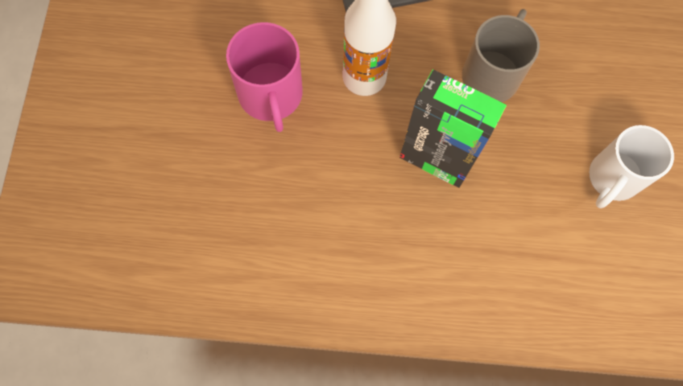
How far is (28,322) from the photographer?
2.614 feet

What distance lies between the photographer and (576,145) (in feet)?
2.879

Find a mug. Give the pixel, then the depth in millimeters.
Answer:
(502, 51), 907 millimeters

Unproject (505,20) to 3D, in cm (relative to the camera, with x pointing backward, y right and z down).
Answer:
(-84.0, 20.9, -22.0)

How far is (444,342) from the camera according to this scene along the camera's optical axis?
2.613ft

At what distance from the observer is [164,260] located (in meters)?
0.821

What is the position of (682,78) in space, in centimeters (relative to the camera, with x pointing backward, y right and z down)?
(-91.1, 47.1, -15.9)

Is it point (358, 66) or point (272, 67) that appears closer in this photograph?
point (358, 66)

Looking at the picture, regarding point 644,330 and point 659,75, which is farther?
point 659,75

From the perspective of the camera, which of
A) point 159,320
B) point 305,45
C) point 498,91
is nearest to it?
point 159,320

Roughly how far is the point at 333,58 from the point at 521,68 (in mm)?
255

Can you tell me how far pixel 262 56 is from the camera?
88.5 centimetres

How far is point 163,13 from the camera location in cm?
92.8

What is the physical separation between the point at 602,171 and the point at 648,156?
0.215ft

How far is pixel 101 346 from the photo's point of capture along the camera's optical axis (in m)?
1.443

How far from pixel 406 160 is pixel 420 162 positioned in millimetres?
24

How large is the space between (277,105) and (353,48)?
0.114 m

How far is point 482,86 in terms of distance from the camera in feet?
2.823
